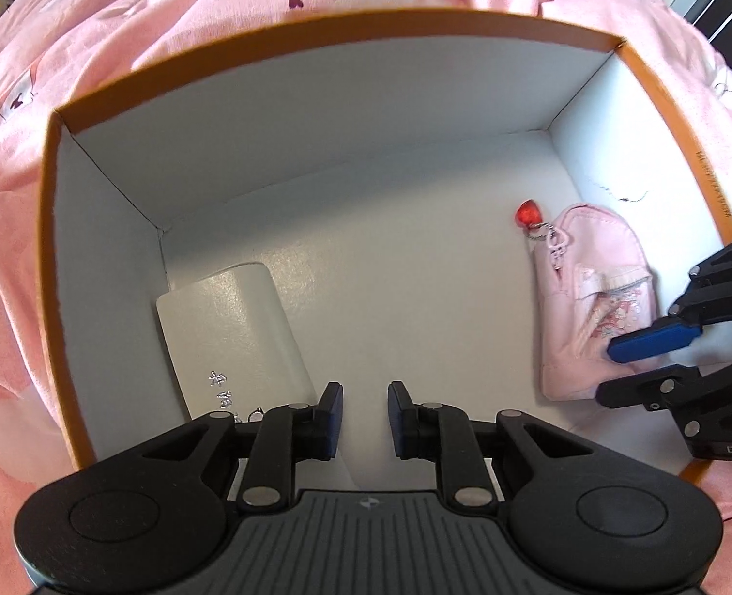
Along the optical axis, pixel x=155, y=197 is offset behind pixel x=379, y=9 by 6cm.
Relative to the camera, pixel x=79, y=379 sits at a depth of 8cm.
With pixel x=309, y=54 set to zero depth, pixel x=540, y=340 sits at 9cm.
